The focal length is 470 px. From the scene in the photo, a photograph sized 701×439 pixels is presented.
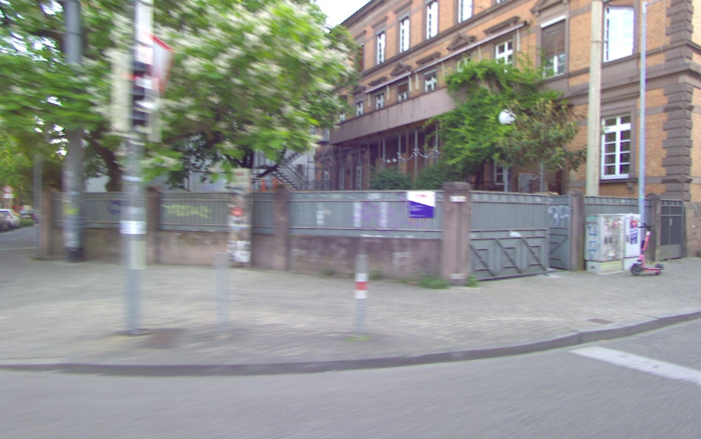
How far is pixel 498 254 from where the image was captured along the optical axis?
32.5 ft

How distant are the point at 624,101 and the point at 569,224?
750cm

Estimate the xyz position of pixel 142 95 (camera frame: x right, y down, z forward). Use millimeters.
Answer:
(-2340, -1342, 5130)

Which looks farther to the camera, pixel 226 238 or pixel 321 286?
pixel 226 238

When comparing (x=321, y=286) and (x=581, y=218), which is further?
(x=581, y=218)

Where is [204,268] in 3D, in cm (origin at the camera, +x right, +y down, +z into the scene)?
(-328, 105, 1029)

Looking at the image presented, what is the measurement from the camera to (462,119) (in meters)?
19.1

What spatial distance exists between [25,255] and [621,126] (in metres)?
20.7

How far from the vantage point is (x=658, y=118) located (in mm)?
16551

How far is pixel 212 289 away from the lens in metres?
8.03

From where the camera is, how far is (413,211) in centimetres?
942

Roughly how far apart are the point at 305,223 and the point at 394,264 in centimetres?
216

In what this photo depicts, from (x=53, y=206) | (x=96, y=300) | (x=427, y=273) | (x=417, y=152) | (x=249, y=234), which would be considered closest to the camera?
(x=96, y=300)

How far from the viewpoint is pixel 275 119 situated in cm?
1097

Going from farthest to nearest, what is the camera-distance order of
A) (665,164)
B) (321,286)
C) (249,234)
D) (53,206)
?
(665,164), (53,206), (249,234), (321,286)

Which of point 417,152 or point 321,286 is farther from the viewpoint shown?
point 417,152

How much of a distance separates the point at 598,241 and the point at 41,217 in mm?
14607

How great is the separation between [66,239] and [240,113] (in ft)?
17.9

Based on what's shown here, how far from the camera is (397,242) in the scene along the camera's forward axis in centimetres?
947

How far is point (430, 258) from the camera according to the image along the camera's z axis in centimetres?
927

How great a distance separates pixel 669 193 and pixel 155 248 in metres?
16.4

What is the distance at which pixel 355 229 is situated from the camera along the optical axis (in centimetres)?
984

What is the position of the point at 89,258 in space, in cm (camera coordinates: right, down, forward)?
(-693, 98, 1205)
